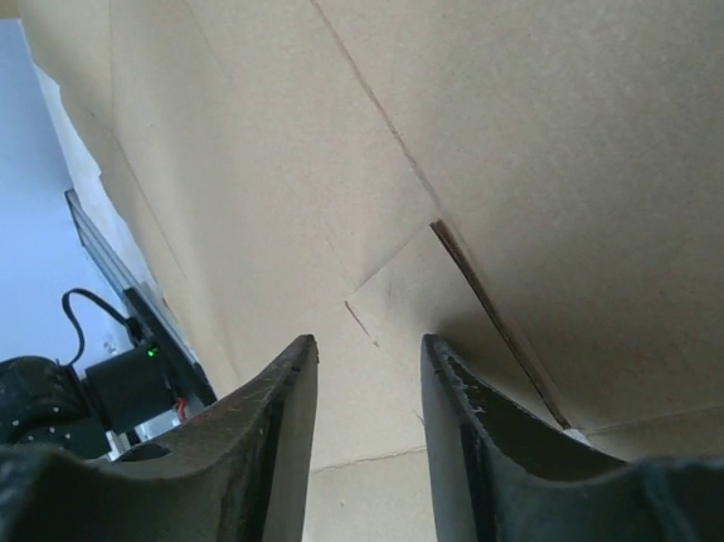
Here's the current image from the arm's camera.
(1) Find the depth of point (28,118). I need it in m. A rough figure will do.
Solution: ~0.60 m
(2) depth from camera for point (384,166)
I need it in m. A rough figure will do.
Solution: ~0.14 m
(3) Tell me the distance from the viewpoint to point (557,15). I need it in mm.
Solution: ~89 mm
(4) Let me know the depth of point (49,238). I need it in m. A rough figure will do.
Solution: ~0.68 m
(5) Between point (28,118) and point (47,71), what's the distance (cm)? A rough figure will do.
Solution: ~16 cm
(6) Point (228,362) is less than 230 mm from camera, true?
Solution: no
